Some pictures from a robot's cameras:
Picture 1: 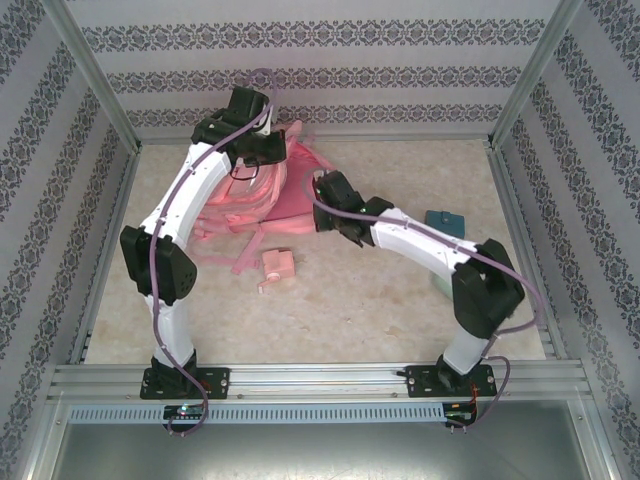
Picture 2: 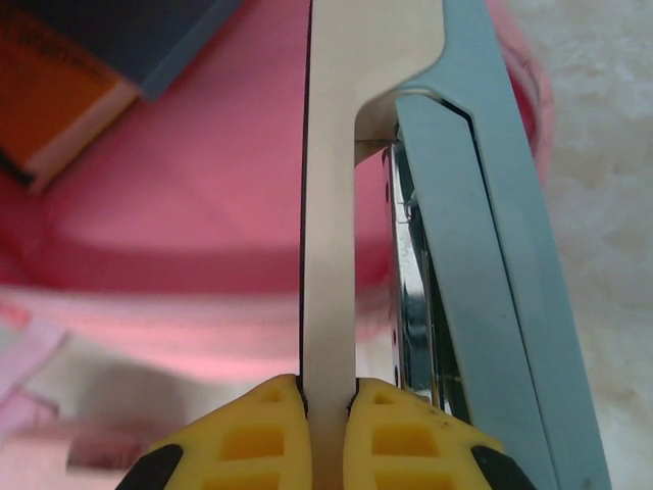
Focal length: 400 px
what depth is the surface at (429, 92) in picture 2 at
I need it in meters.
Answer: 0.099 m
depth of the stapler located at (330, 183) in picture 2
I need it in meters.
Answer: 0.091 m
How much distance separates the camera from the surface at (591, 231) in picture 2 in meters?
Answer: 0.232 m
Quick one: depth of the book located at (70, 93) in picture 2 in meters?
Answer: 0.232 m
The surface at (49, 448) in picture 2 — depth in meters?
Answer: 0.186 m
